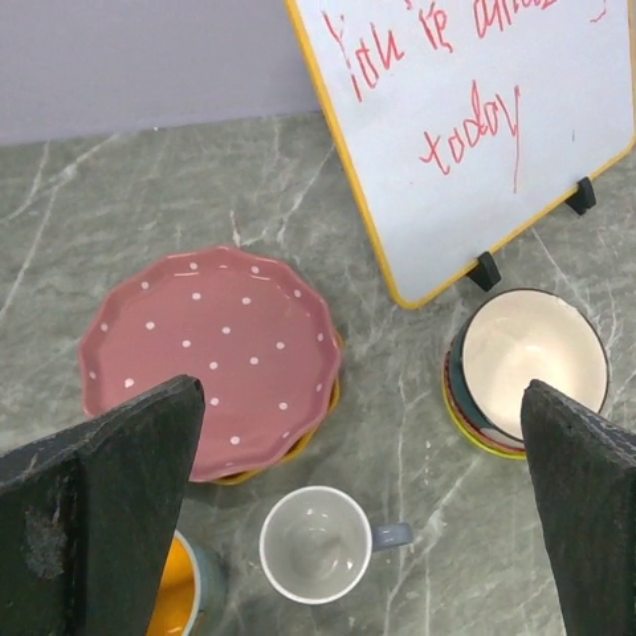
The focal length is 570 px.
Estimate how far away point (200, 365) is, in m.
0.452
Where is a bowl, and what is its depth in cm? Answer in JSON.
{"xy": [530, 338], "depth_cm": 45.2}
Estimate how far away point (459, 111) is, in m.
0.462
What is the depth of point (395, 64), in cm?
41.4
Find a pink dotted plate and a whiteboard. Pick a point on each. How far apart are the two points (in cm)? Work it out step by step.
Pink dotted plate: pixel (217, 317), depth ≈ 47.4 cm
Whiteboard: pixel (480, 89), depth ≈ 46.8 cm
Difference across the image ≈ 28.6 cm
Depth difference = 47.4 - 46.8 = 0.6 cm
Total distance = √(difference across the image² + depth difference²) = √(28.6² + 0.6²) = 28.6 cm
